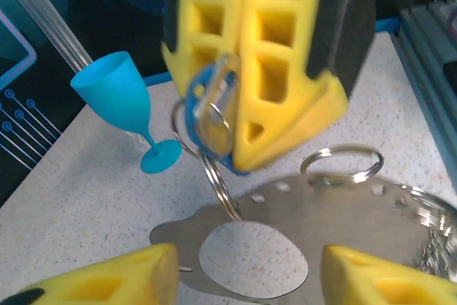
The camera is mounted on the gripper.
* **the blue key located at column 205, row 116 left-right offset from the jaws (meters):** 0.013 left
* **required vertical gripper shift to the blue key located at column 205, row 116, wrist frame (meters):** 0.043 up
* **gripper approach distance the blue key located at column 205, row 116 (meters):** 0.013
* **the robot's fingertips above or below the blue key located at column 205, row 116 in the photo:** below
